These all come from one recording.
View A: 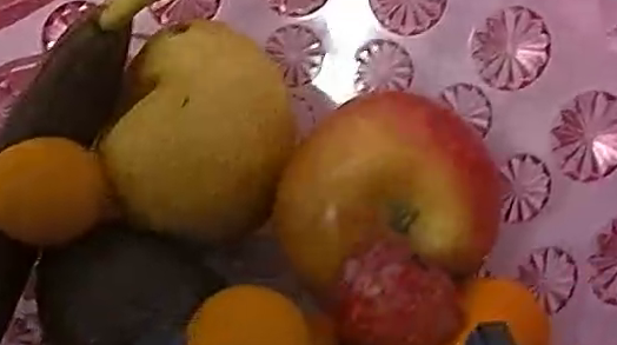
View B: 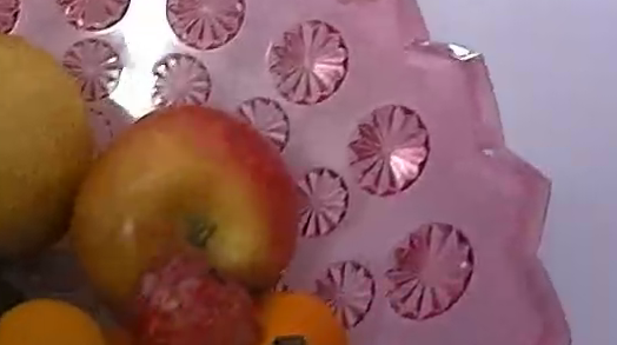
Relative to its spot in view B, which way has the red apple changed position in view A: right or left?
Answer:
right
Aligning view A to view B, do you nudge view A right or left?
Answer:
left
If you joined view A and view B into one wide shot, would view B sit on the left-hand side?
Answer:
no
